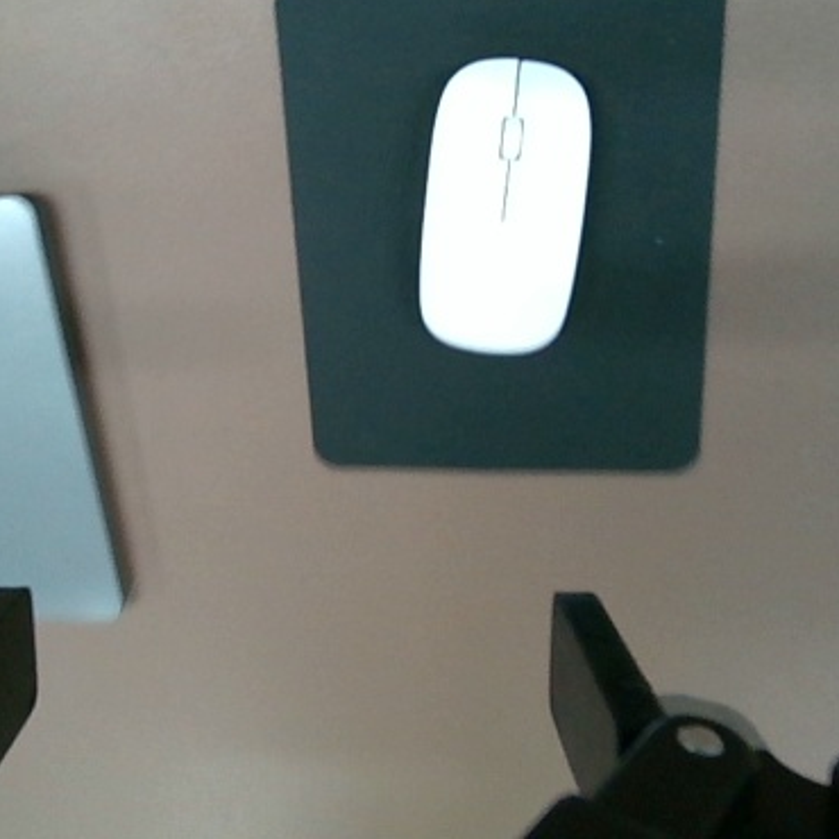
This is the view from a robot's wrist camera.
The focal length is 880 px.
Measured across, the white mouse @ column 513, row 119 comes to 0.057 meters.
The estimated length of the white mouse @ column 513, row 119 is 0.111 meters.
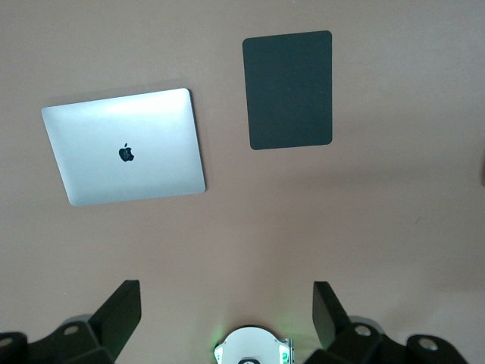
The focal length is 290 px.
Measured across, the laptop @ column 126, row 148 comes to 0.211 meters.
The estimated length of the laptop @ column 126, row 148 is 0.305 meters.
